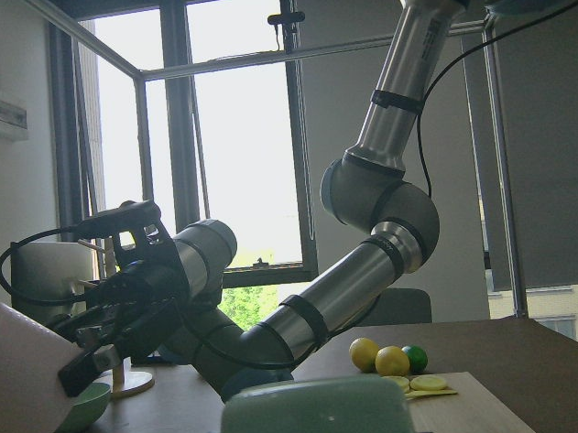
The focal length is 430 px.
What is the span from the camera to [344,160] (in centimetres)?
64.9

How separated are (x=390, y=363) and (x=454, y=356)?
221 millimetres

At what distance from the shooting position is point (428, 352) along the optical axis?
100.7 cm

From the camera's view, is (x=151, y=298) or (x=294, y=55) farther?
(x=294, y=55)

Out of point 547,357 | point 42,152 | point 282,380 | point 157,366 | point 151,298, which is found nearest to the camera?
point 151,298

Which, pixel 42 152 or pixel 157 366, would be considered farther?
pixel 42 152

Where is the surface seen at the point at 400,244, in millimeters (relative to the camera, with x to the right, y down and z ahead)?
(146, 37, 556)

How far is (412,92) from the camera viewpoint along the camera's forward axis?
2.006ft

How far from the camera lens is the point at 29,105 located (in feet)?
8.857

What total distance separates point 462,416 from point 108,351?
54.3 cm

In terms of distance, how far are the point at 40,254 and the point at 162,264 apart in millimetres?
756

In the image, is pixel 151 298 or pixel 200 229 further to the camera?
pixel 200 229

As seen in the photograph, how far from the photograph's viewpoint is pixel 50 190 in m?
2.889

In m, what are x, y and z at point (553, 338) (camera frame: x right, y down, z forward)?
(0.650, 0.299, 1.037)

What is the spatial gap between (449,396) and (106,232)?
2.009 ft

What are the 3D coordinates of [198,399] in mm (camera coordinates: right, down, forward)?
(-179, 361, 837)

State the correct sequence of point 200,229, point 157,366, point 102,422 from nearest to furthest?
point 200,229 → point 102,422 → point 157,366

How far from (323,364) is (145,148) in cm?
96.6

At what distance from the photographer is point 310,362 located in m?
1.025

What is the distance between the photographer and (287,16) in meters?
1.351

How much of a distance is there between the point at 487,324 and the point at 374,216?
2.732 feet

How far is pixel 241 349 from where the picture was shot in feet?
1.531

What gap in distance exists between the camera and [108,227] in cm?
40.4
